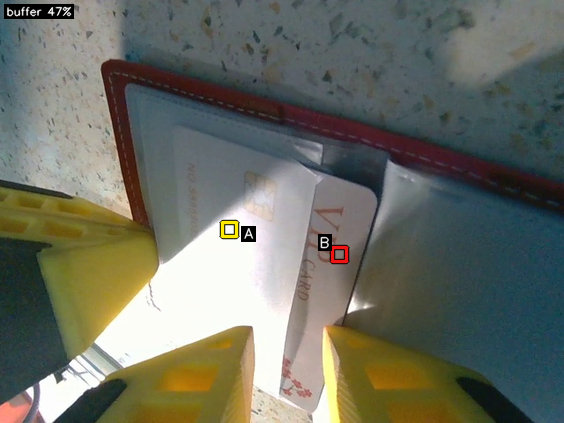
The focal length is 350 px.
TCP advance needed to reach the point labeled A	1.6 centimeters.
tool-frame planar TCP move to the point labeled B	Right 1.2 centimeters / up 2.8 centimeters.
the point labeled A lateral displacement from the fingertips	Left 1.6 centimeters.
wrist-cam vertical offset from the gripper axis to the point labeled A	Up 2.6 centimeters.
